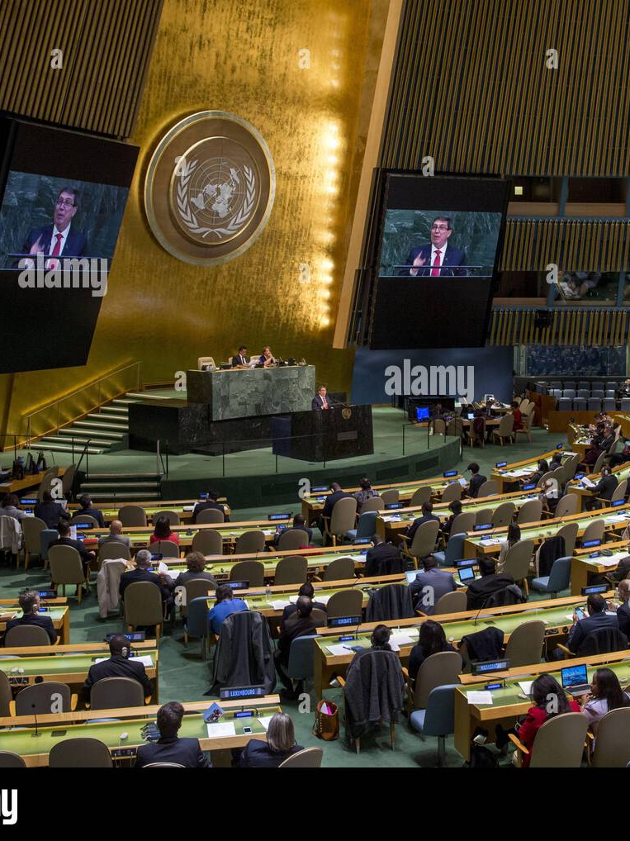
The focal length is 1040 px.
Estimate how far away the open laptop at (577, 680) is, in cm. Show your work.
Opposite edges: (575, 665), (575, 695)
Physical span ≈ 21.7 cm
Apparent span = 695 - 665 = 30 px
Distance from the camera = focal length * physical span / apparent span = 1040 * 21.7 / 30 = 752.3 cm
